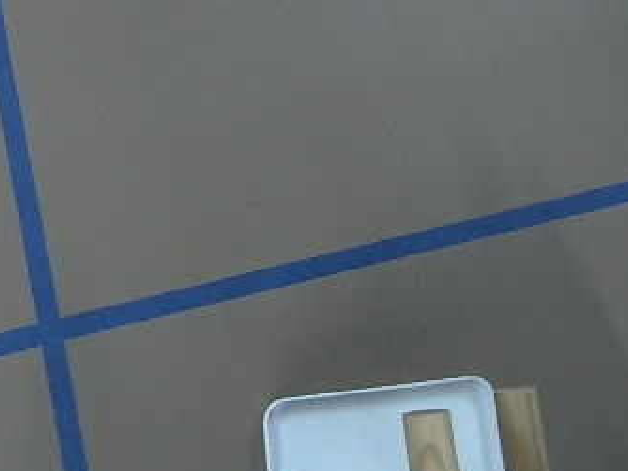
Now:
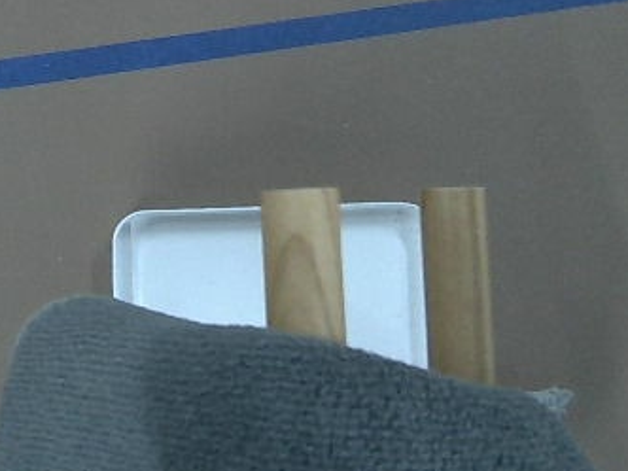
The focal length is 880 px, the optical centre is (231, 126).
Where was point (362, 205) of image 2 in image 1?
[442, 381]
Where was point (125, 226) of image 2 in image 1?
[271, 411]
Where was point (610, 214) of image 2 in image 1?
[626, 370]
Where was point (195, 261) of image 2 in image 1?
[324, 433]
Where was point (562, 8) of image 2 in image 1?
[573, 215]
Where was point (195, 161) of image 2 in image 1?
[316, 356]
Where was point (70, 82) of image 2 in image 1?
[221, 304]
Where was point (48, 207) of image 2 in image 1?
[213, 399]
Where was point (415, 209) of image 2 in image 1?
[482, 382]
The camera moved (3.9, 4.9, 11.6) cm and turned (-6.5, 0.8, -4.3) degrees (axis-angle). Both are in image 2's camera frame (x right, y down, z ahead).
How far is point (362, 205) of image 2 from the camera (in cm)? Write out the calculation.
In image 1: (442, 381)
Lens distortion: small
With the camera's turn undone = (442, 381) rotated by (6.5, -0.8, 4.3) degrees = (408, 289)
Parallax in y = 289 - 205 = 84 px
Pixels from centre = 289 - 126 = 163 px
Depth = (focal length × move down - pixels from centre × move ahead) / parallax = (880 × 4.9 - 163 × 11.6) / 84 = (4312 - 1890.8) / 84 = 2421.2 / 84 = 28.8 cm
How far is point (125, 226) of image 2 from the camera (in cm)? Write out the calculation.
In image 1: (271, 411)
Lens distortion: small
With the camera's turn undone = (271, 411) rotated by (6.5, -0.8, 4.3) degrees = (241, 306)
Parallax in x = 241 - 125 = 116 px
Pixels from centre = 241 - 231 = 10 px
Depth = (focal length × move right - pixels from centre × move ahead) / parallax = (880 × 3.9 - 10 × 11.6) / 116 = (3432 - 116) / 116 = 3316 / 116 = 28.6 cm
